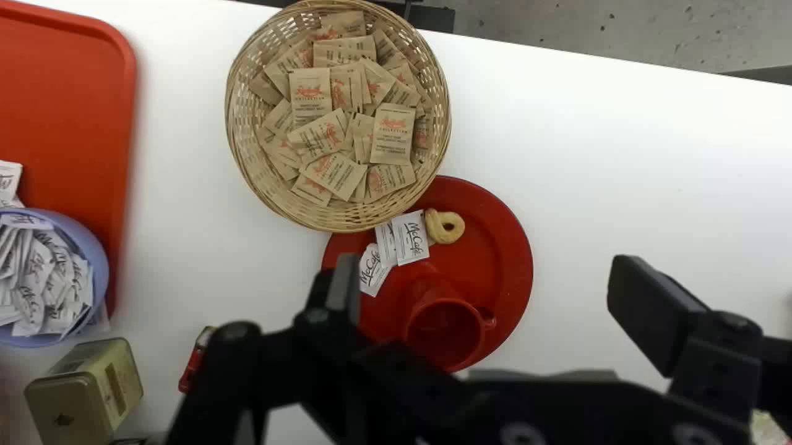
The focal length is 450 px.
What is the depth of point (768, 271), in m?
0.59
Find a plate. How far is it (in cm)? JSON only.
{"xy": [503, 247], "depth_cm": 52.9}
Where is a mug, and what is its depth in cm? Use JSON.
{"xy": [445, 327], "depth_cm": 53.0}
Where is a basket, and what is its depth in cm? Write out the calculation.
Position in the image: (244, 157)
Edges: (225, 116), (451, 116)
Span in the image = 451 - 225 = 226 px
Physical span ≈ 20.5 cm
Depth = focal length × physical span / span in the image = 450 × 20.5 / 226 = 40.8 cm
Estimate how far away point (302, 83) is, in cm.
42.4
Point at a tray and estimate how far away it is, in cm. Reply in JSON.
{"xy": [68, 92], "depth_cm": 46.6}
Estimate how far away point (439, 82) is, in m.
0.42
